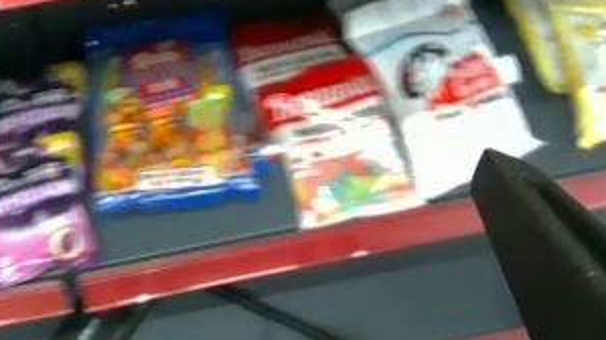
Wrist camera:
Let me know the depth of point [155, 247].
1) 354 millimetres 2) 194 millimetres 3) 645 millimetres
3) 645 millimetres
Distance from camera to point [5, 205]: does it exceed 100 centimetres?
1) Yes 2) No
2) No
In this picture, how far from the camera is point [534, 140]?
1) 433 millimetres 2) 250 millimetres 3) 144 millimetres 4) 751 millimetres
4) 751 millimetres
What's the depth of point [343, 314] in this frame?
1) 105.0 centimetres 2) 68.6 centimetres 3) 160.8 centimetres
1) 105.0 centimetres
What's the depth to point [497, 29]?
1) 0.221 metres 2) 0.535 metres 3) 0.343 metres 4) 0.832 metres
4) 0.832 metres
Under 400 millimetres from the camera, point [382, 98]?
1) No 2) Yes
1) No
